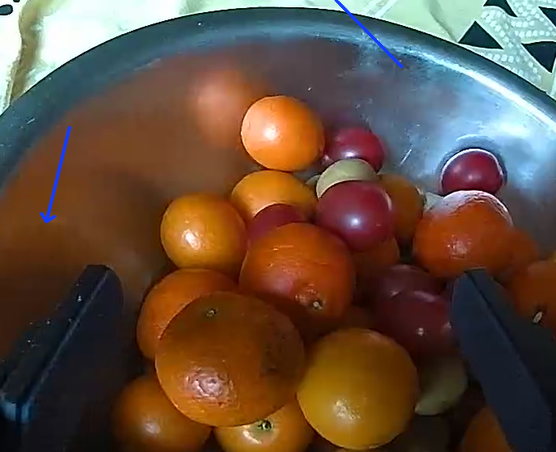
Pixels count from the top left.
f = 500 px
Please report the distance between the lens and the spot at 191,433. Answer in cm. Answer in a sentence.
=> The spot at 191,433 sits about 15.0 centimeters away.
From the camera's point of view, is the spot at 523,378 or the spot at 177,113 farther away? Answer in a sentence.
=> I'd go with the spot at 177,113.
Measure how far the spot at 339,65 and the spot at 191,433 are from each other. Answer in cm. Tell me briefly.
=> About 17.2 centimeters apart.
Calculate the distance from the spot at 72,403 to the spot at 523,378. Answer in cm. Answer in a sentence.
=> The distance is about 8.0 centimeters.
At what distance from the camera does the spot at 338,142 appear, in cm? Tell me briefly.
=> Maybe 23.7 centimeters.
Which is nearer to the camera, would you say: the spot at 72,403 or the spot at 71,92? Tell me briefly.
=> The spot at 72,403, by the look of it.
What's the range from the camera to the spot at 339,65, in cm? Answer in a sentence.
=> It's about 22.6 centimeters away.
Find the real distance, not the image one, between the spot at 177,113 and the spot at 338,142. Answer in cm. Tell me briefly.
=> roughly 8.0 centimeters
